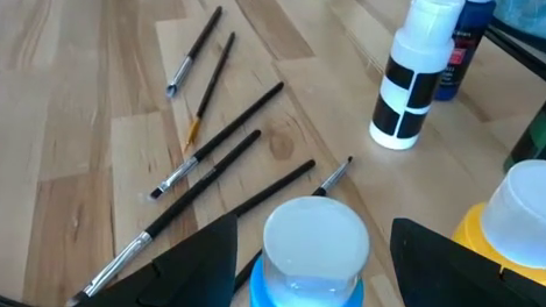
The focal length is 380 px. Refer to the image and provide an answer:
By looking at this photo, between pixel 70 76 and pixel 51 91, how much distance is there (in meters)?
0.022

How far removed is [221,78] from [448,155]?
185 millimetres

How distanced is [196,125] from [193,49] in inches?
3.99

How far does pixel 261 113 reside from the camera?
0.284 m

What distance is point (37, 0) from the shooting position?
16.13 inches

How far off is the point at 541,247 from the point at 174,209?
17.3 cm

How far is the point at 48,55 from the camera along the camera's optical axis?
335mm

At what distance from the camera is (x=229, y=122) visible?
276 mm

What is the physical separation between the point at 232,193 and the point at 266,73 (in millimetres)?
131

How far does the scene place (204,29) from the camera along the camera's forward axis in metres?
0.375

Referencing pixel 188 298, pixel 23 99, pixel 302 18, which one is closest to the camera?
pixel 188 298

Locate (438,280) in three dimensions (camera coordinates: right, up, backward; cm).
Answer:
(3.6, -2.7, -7.8)

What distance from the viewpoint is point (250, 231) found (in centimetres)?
20.8

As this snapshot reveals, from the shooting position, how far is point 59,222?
21.1cm

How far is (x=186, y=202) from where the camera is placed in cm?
22.0

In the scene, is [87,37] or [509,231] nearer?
[509,231]

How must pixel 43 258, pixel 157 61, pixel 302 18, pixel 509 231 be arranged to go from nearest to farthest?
1. pixel 509 231
2. pixel 43 258
3. pixel 157 61
4. pixel 302 18

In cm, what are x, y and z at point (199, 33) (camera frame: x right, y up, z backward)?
(-7.0, 11.5, -36.9)

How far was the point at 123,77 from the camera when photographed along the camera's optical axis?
0.313 metres

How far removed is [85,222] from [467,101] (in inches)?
11.36

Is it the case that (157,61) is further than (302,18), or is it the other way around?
(302,18)

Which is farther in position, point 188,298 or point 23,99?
point 23,99

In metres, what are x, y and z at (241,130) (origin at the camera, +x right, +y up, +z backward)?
(-0.022, 0.016, -0.270)
